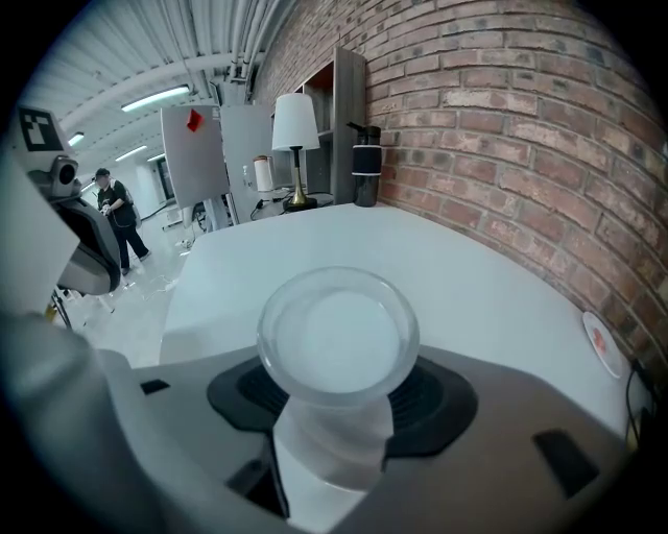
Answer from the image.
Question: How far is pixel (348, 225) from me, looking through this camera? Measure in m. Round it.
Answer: 0.36 metres.

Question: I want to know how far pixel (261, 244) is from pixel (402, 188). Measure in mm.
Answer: 449 millimetres.

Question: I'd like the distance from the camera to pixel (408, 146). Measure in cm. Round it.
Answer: 38 centimetres.

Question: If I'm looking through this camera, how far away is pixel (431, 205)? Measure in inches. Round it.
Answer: 16 inches.

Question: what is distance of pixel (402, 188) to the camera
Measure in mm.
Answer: 462 millimetres.

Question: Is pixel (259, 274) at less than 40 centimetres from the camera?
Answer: Yes.

